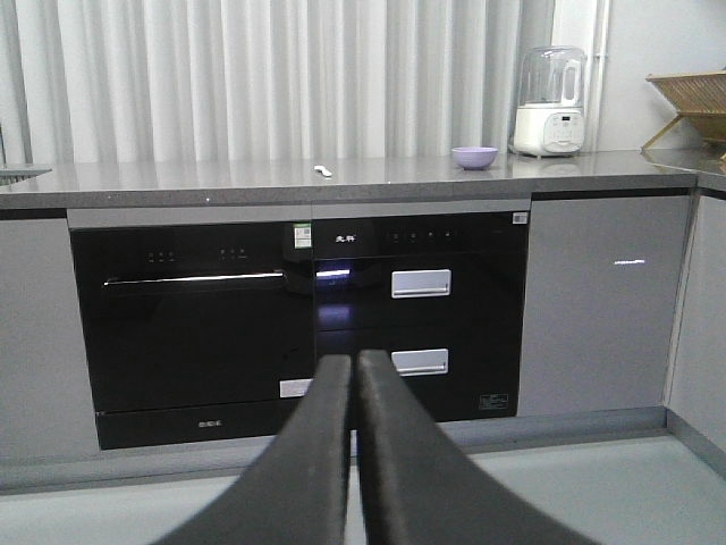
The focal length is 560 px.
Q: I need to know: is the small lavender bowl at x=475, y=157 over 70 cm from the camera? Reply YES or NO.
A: YES
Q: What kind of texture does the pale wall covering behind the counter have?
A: It has vertical folds or ridges running from top to bottom.
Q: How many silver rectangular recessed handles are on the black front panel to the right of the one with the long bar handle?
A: Two
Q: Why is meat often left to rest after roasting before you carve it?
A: Resting helps the meat hold on to its juices when it is cut.
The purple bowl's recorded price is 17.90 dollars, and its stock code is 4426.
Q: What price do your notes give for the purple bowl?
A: 17.90 dollars
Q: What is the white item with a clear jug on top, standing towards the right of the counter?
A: It looks like a blender.
